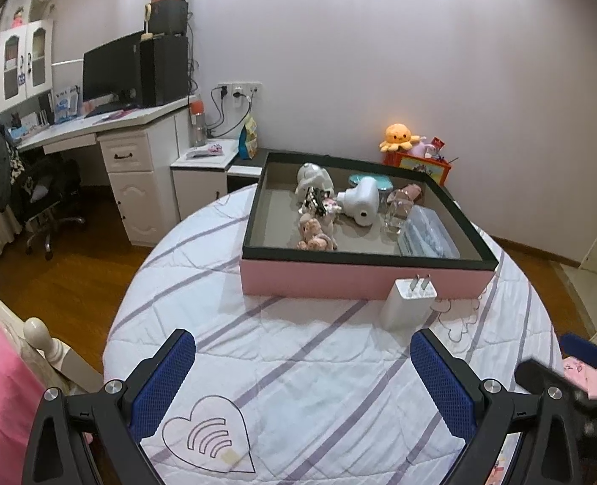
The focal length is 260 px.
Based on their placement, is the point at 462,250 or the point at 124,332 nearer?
the point at 124,332

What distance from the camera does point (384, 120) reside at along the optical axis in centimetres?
126.9

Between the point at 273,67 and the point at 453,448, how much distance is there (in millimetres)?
1514

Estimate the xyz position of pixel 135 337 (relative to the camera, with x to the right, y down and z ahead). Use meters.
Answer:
(-0.146, 0.083, 0.189)

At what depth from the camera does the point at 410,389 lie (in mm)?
179

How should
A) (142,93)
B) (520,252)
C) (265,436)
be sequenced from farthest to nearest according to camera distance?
(520,252), (142,93), (265,436)

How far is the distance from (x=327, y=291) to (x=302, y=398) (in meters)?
0.105

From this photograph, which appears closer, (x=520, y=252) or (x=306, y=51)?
(x=306, y=51)

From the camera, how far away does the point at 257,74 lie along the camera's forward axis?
3.858 feet

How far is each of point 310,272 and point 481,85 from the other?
1605mm

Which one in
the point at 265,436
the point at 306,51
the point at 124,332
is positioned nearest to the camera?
the point at 265,436

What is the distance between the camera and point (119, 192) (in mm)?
1058

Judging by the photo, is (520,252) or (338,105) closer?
(338,105)

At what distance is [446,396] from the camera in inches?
2.67

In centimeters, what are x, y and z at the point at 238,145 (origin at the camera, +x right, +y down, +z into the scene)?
(-30.5, -50.0, 124.6)

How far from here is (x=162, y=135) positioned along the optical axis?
1.013 metres

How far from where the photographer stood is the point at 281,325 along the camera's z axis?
0.223 metres

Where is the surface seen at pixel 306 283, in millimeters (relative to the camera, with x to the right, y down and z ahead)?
(7, 38, 238)

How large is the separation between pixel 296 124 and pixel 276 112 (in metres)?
0.132

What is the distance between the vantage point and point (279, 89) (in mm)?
1227

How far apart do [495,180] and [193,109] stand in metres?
1.914

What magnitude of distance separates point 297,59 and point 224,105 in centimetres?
47.4

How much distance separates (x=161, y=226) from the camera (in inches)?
47.24
